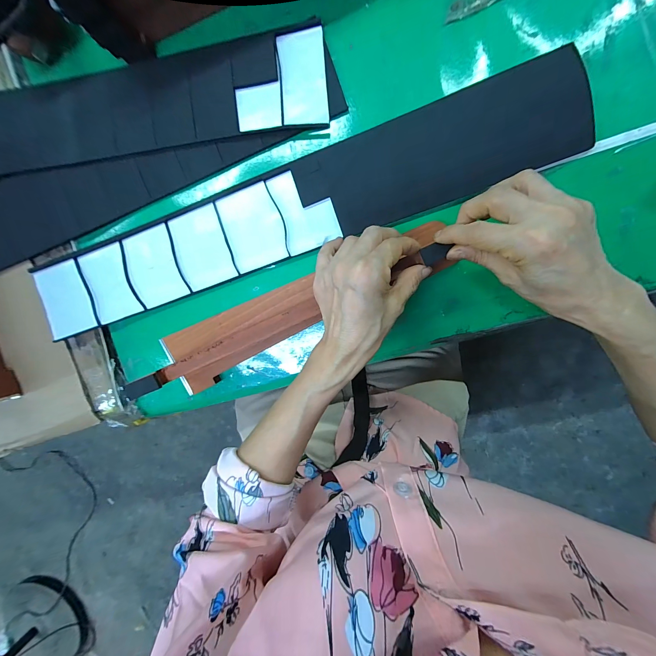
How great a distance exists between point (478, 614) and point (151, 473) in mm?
1502

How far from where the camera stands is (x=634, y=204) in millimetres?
280

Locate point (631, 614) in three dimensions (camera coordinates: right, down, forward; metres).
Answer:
(0.146, 0.138, 0.136)

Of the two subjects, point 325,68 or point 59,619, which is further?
point 59,619

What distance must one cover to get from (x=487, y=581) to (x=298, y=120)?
40.7 cm

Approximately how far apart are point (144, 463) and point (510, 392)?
1505mm

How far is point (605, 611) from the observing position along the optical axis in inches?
5.46

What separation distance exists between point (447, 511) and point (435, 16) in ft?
1.449

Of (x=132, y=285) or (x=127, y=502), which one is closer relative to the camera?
(x=132, y=285)

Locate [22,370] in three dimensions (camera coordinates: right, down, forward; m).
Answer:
(-0.420, 0.059, 0.386)

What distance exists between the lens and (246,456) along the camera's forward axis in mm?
233

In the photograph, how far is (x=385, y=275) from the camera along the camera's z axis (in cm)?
20.9

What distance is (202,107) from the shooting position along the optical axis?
1.019 feet

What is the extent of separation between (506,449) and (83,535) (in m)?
1.861

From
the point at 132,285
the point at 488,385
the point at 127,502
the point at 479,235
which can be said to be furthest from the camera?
the point at 127,502

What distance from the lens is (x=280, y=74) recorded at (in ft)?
0.980

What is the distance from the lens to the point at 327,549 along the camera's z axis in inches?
6.42

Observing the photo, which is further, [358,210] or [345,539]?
[358,210]

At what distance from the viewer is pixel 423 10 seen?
11.20 inches

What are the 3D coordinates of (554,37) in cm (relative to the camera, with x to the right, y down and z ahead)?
(21.5, -27.6, 26.7)

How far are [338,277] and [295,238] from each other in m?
0.127

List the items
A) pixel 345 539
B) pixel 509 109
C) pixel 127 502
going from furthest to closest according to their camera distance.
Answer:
pixel 127 502
pixel 509 109
pixel 345 539

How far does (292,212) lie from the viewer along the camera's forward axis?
31.6 cm
